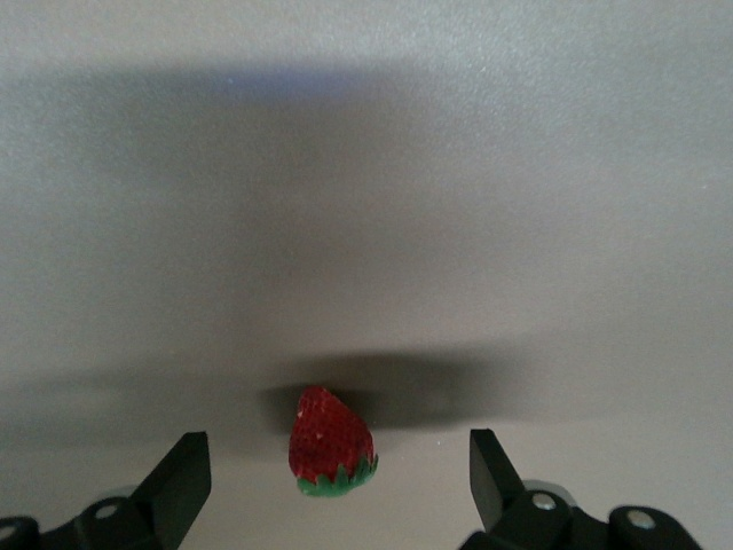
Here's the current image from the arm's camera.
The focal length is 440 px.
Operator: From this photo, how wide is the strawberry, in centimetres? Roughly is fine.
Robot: about 3cm
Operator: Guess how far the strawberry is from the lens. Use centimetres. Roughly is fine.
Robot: about 15cm
